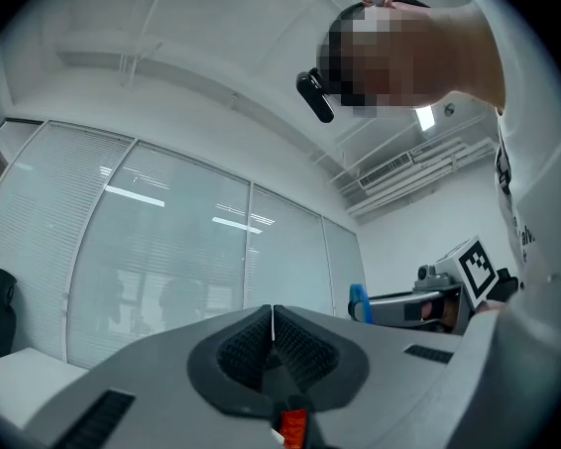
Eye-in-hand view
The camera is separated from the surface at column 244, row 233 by 112 cm.
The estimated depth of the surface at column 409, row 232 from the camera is 202 cm.
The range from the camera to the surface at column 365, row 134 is 193 cm.
